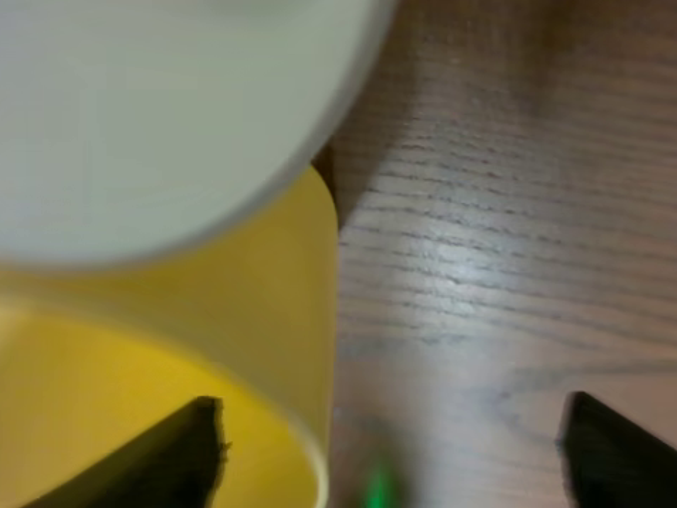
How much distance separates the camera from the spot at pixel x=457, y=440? ~20.0 cm
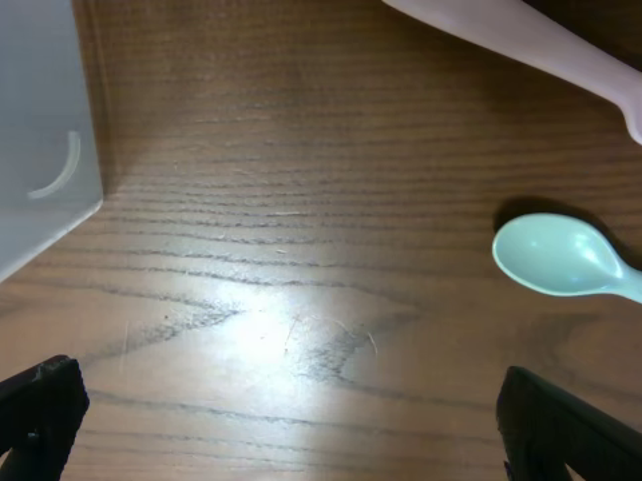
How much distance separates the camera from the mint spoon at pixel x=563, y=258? ~18.6 cm
